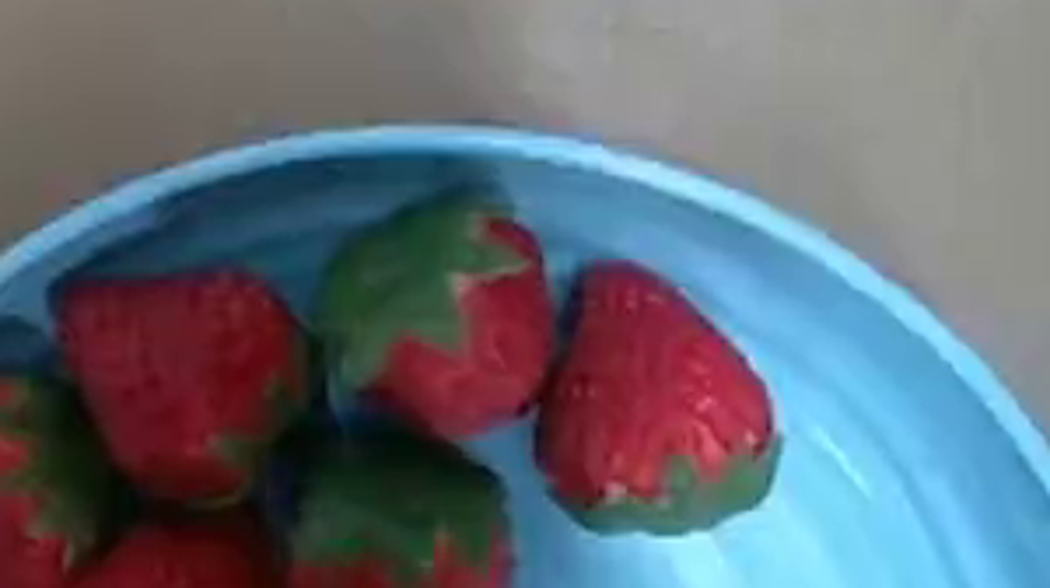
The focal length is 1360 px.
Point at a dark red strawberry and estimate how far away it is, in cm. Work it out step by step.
Location: (659, 442)
Edge pixels: (553, 378), (777, 446)
Size in pixels = √((777 - 553)² + (446 - 378)²) = 234 px
Real size ≈ 3.0 cm
Depth = focal length × real size / size in pixels = 1360 × 3.0 / 234 = 17.4 cm
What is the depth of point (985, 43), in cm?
18.8
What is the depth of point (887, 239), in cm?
19.3
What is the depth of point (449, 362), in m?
0.17
